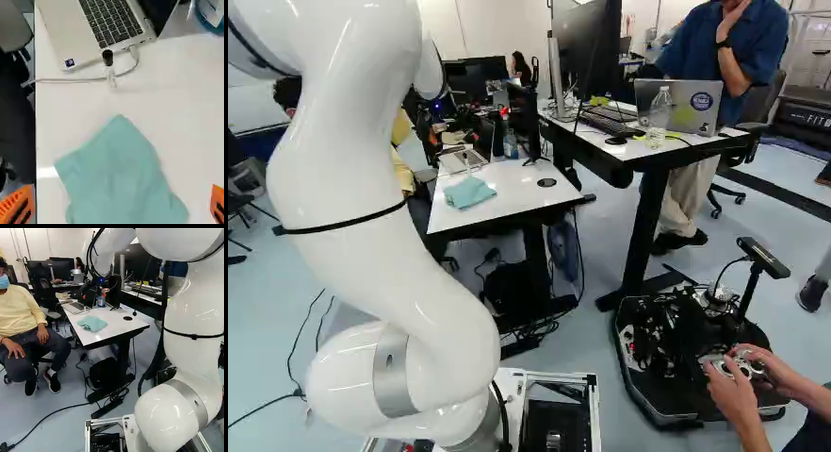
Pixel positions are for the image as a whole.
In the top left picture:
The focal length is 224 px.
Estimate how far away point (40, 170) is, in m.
0.428
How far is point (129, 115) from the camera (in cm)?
45.6
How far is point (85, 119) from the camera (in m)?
0.457
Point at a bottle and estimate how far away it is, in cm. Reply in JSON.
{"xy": [219, 0], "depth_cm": 43.1}
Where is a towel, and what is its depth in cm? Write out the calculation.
Location: (119, 199)
Endpoints: (68, 223), (161, 169)
Apparent span = √((161 − 68)² + (223 − 169)²) = 108 px
Physical span ≈ 19.4 cm
Depth = focal length × physical span / apparent span = 224 × 19.4 / 108 = 40.2 cm
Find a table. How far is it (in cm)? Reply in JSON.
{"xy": [222, 123], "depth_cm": 44.1}
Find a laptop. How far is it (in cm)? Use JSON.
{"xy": [102, 2], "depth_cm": 52.4}
